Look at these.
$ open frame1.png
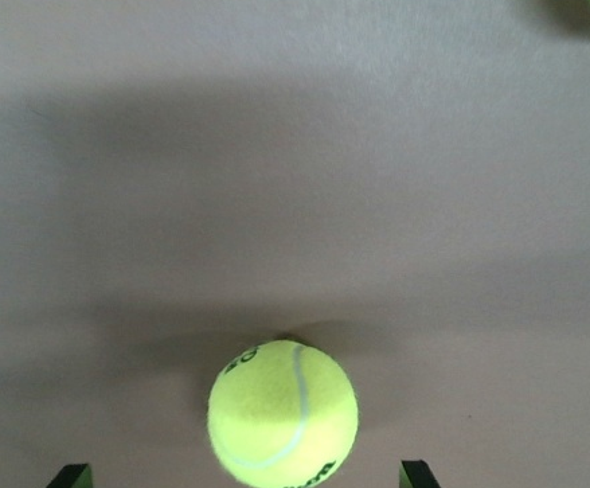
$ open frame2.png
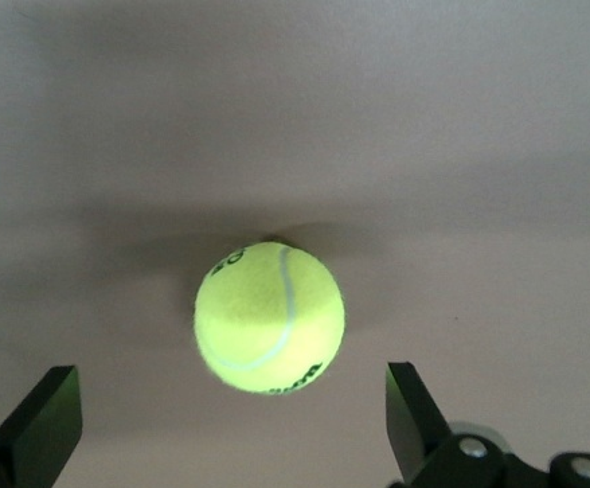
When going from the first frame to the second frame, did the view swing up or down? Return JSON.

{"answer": "down"}

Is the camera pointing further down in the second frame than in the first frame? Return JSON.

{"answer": "yes"}

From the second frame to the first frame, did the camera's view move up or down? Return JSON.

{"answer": "up"}

